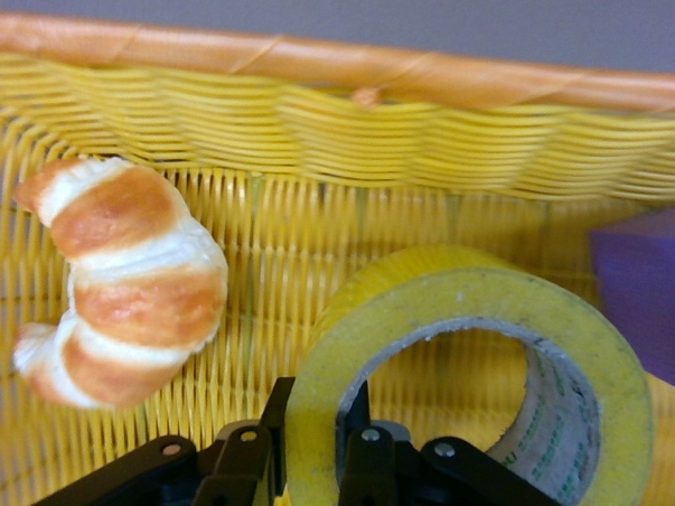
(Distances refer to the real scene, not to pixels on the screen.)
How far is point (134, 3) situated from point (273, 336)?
15.6 centimetres

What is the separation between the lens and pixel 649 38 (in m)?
0.190

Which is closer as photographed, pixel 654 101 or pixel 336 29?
pixel 654 101

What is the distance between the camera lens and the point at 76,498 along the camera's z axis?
3.73 inches

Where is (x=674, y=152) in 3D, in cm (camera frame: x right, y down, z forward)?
(12.2, -3.6, 15.3)

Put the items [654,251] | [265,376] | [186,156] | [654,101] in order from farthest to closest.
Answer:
[265,376] → [186,156] → [654,251] → [654,101]

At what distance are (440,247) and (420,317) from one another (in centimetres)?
3.7

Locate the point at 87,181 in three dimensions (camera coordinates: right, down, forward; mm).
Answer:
(-89, -25, 157)

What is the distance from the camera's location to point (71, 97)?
15.2 centimetres

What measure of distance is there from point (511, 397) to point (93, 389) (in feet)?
0.595

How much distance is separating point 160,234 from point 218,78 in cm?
5.8

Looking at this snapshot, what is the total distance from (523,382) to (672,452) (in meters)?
0.085

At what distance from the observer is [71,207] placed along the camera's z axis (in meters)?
0.154

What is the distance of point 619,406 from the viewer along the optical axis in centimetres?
12.3

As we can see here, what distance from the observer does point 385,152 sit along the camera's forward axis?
168 mm

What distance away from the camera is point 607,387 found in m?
0.122

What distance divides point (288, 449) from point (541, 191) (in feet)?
0.480

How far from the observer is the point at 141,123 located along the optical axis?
164mm

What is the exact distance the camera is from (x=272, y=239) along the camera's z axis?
0.648 feet

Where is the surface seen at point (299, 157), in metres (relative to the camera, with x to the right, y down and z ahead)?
(-0.015, -0.039, 0.178)

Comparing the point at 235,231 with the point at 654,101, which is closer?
the point at 654,101

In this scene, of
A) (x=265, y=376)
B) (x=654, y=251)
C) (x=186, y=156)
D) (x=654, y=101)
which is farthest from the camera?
(x=265, y=376)

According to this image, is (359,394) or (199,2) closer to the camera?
(359,394)
